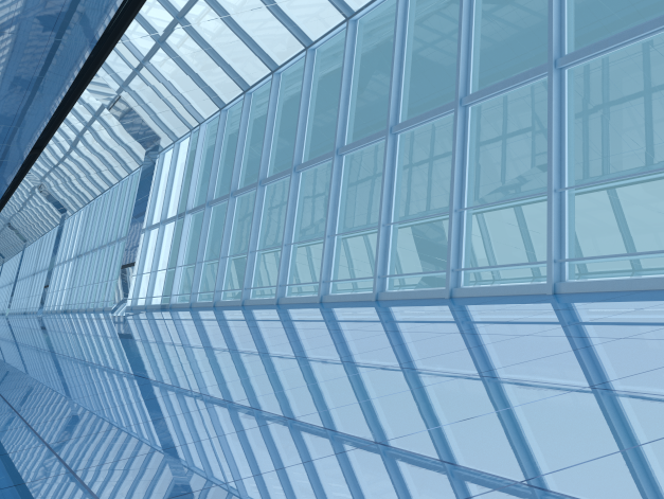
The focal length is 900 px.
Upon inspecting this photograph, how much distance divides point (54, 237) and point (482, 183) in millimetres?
26277

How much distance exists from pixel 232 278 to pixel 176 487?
3202 cm

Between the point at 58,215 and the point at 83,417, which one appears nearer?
the point at 83,417

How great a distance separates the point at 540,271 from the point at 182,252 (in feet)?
72.3

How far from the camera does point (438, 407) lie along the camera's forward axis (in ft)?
14.4

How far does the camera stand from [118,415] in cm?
590

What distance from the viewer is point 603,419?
11.9ft

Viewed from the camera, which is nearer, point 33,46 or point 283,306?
point 33,46

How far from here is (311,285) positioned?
33.9m

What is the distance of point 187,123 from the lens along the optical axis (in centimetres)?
2324

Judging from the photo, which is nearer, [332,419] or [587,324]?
[332,419]

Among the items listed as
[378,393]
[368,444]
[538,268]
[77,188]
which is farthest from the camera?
[538,268]

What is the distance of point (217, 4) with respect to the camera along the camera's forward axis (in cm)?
1078

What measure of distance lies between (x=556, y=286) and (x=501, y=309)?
102 centimetres

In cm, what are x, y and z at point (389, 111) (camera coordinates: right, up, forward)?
(84, 193, 1326)

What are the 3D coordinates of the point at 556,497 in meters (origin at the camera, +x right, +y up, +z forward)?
(0.60, -0.63, 2.79)

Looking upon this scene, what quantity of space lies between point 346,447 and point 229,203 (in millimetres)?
16911

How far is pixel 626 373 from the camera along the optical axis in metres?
4.44

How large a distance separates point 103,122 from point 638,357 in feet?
47.8

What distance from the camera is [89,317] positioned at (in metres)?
27.9

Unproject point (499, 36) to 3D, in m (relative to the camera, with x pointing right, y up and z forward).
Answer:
(8.35, 10.11, 43.90)

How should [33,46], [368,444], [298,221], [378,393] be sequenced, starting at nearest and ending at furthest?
[368,444], [378,393], [33,46], [298,221]

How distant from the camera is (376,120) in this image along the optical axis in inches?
1485
